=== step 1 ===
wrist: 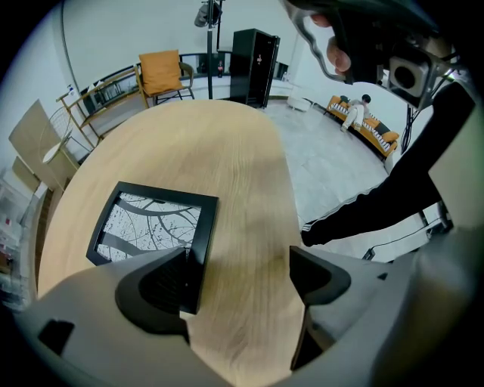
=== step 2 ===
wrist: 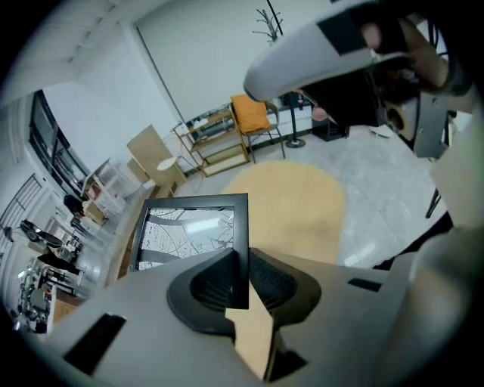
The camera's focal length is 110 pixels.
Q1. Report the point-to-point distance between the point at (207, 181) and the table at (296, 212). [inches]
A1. ~54.8 inches

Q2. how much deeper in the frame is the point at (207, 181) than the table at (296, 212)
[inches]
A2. ~47.0 inches

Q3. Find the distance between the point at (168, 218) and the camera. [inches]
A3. ~5.2 inches

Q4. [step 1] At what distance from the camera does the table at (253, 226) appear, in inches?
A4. ~5.0 inches

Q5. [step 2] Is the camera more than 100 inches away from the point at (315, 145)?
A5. no

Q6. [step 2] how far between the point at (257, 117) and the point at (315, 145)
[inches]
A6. ~35.5 inches

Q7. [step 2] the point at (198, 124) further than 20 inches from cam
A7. yes

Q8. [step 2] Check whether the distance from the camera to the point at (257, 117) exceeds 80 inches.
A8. no

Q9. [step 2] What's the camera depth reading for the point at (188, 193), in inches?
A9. ~60.1 inches

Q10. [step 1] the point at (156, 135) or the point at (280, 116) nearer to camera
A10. the point at (156, 135)

